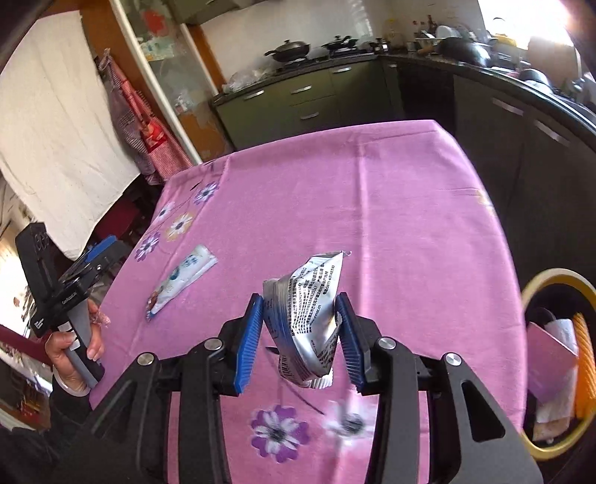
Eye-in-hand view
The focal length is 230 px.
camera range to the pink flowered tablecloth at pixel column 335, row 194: 11.2 in
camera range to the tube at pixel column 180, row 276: 9.6 in
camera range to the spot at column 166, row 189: 20.0 in
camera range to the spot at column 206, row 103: 53.7 in
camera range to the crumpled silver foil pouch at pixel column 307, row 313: 4.0 in
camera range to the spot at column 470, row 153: 26.3 in
